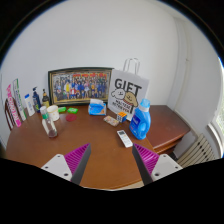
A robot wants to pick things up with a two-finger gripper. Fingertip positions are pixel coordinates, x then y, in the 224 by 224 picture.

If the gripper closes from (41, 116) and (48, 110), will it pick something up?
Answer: Yes

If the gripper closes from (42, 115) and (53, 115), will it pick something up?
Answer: No

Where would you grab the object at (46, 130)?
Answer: [[39, 115], [49, 111]]

